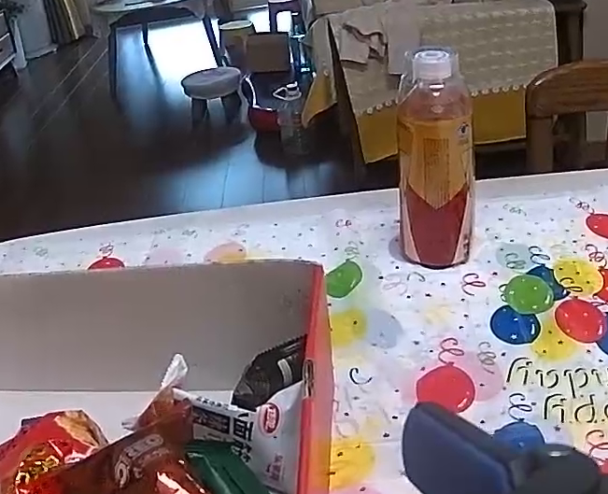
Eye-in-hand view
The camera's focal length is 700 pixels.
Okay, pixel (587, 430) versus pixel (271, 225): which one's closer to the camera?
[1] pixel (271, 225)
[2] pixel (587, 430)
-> 2
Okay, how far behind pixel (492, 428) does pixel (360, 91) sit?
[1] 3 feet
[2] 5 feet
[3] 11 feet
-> 2
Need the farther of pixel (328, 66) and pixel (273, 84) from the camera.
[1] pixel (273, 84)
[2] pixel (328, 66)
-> 1
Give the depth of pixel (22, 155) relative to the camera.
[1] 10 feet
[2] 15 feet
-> 1
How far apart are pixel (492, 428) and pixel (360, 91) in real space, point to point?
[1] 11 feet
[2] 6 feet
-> 2
